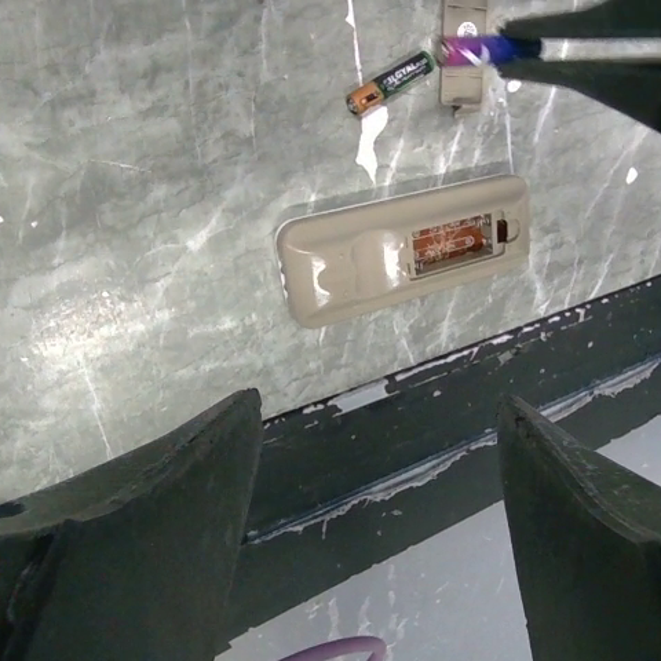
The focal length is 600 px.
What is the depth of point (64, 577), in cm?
6.2
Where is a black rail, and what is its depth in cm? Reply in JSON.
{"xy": [467, 400], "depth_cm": 35.2}
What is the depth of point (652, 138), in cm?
35.6
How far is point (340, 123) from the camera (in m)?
0.26
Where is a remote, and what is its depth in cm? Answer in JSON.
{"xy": [405, 248], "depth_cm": 27.2}
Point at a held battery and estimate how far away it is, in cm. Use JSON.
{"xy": [467, 51], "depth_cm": 20.1}
